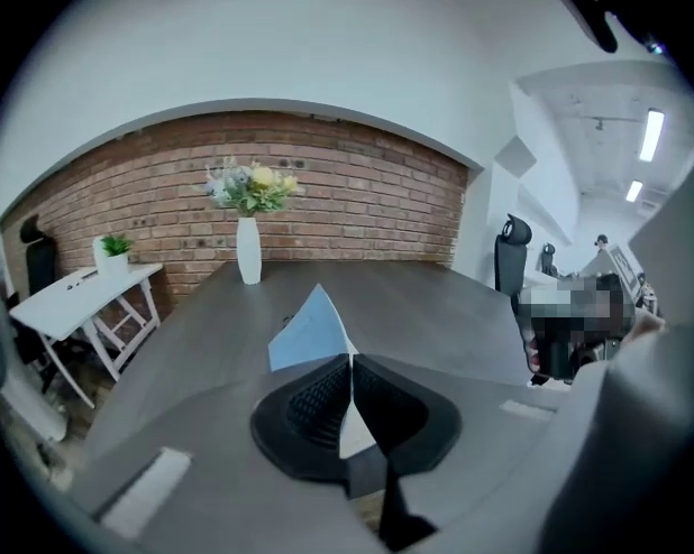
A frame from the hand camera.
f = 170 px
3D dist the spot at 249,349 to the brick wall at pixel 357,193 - 763 mm
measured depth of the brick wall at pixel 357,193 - 763 mm
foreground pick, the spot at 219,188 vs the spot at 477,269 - the spot at 219,188
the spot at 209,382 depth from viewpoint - 183 mm
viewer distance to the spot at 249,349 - 263 mm
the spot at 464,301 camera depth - 526 mm
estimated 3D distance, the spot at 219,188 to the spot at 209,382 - 445 mm
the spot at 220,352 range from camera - 241 mm
